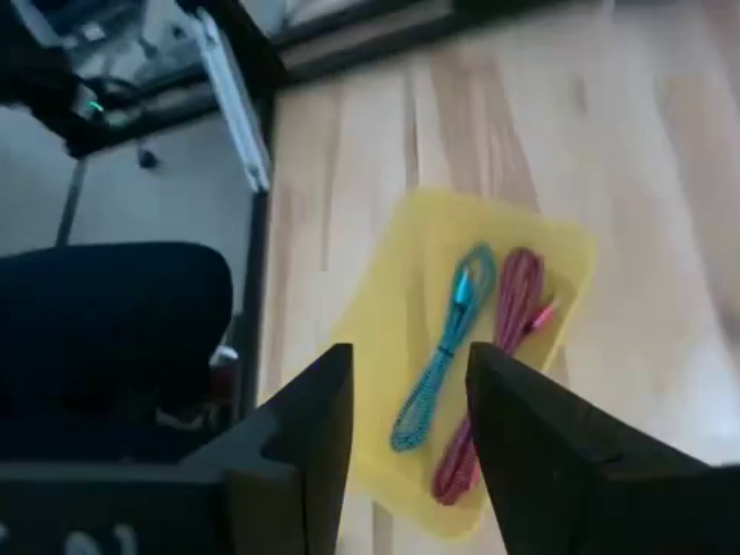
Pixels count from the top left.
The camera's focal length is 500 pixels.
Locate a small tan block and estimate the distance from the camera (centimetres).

The camera can't see the small tan block from here.

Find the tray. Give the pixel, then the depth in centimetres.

<403, 449>, 32.2cm

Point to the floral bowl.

I can't see the floral bowl here.

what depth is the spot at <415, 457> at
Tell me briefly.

I'd estimate 31.8cm.

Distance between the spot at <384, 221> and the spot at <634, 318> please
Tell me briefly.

approx 18.9cm

